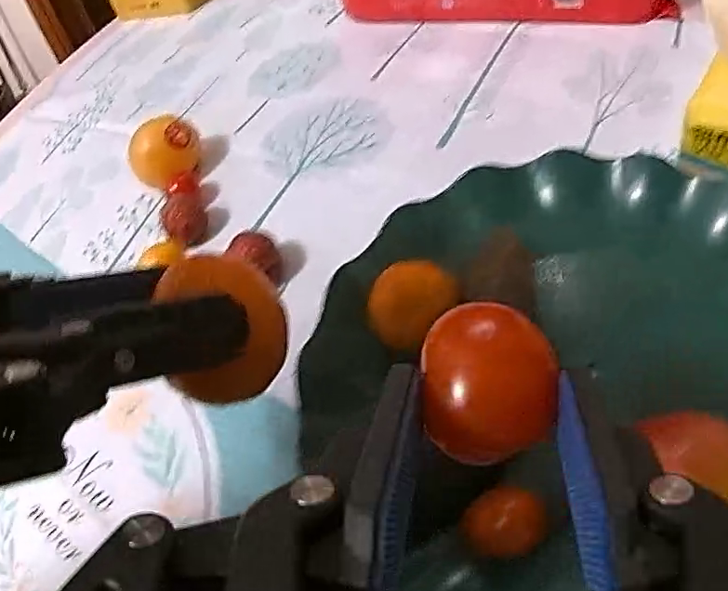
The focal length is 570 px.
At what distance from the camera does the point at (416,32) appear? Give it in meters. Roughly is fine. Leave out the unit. 0.44
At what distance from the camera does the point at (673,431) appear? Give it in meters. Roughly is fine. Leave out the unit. 0.15
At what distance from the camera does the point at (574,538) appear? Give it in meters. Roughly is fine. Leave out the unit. 0.19
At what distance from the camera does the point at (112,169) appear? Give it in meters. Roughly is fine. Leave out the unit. 0.45
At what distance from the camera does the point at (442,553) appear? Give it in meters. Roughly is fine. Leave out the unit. 0.20
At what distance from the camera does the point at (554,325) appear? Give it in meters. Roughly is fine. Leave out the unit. 0.25
